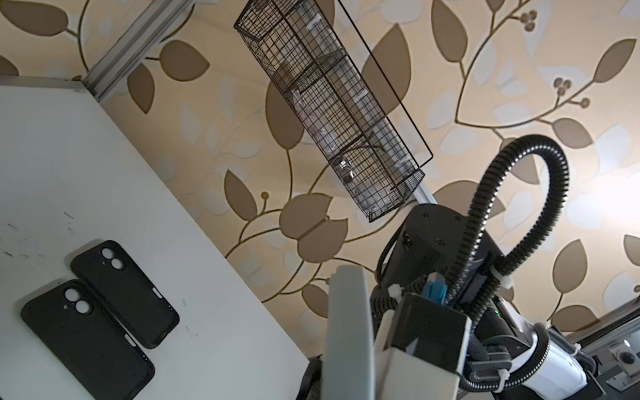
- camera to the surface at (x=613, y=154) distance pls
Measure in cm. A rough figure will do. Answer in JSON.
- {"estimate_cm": 63}
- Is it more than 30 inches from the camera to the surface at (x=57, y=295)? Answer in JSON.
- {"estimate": false}
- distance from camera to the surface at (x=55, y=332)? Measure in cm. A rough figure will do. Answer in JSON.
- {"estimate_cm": 40}
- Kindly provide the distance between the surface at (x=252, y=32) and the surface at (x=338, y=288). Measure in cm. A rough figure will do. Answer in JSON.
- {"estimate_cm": 64}
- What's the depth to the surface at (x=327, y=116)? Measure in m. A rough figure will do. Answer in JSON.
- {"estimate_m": 0.62}
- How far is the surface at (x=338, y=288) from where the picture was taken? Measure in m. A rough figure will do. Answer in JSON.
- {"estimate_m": 0.09}
